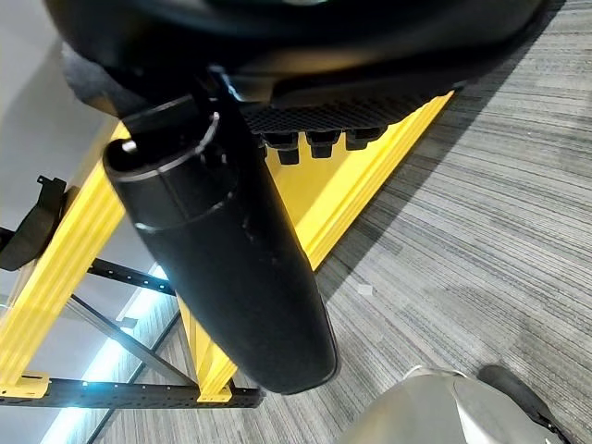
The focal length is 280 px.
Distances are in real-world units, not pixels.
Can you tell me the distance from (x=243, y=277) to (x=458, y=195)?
704 millimetres

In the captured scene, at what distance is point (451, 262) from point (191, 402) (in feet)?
2.254

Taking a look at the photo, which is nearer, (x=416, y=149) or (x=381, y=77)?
(x=381, y=77)

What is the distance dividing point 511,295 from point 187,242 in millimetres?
632

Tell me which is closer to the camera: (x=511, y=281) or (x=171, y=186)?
(x=171, y=186)

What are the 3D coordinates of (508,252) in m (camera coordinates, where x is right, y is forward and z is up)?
(0.415, 0.541, -0.045)

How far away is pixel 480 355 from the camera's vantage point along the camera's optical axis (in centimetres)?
51.0

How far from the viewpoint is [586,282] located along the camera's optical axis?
0.453 metres

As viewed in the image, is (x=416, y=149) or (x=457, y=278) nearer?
(x=457, y=278)

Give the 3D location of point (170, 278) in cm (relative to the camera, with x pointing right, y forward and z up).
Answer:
(-2.9, 6.7, -1.2)

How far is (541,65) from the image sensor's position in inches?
24.67

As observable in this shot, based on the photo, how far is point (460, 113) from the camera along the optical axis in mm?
719

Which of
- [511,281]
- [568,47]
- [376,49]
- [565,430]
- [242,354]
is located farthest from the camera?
[568,47]

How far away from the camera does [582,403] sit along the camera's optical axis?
0.406 m

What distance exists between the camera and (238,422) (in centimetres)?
81.7

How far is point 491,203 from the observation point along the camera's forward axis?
1.938 feet

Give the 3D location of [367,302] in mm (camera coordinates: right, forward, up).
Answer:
(182, 693, -179)

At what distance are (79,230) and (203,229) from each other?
0.420 metres

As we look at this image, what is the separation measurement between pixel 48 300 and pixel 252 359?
0.469 meters

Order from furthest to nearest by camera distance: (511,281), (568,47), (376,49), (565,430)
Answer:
(568,47)
(511,281)
(565,430)
(376,49)

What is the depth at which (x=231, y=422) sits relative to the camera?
0.832 metres

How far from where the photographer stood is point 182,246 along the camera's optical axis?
60 mm

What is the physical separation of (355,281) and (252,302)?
27.57 inches
